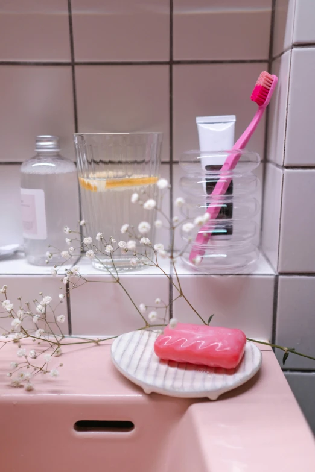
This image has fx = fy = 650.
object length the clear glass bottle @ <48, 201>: 0.125 metres.
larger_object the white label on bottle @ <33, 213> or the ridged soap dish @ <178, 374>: The ridged soap dish.
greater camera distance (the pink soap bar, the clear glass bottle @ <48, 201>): The clear glass bottle.
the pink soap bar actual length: 0.075 metres.
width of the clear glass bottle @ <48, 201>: 0.055 metres.
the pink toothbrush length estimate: 0.185 metres.
